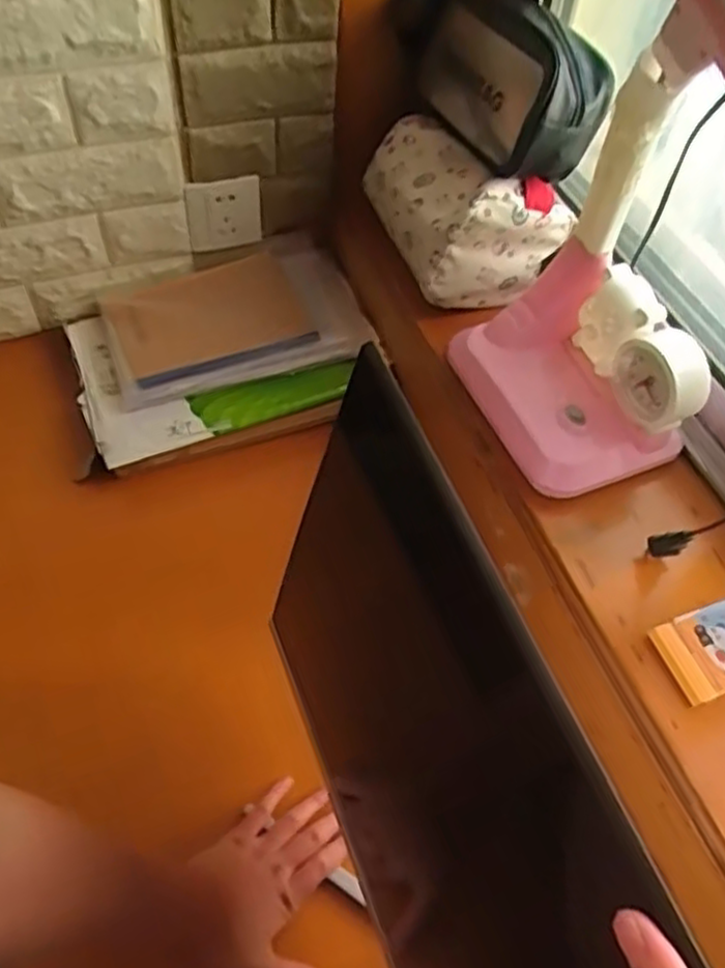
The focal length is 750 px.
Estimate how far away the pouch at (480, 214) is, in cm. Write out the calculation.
Opposite edges: (364, 172), (540, 271)
Actual size ≈ 21.5 cm
Size in the image = √((540 − 364)² + (271 − 172)²) = 202 px
Depth = focal length × actual size ÷ size in the image = 750 × 21.5 ÷ 202 = 79.8 cm
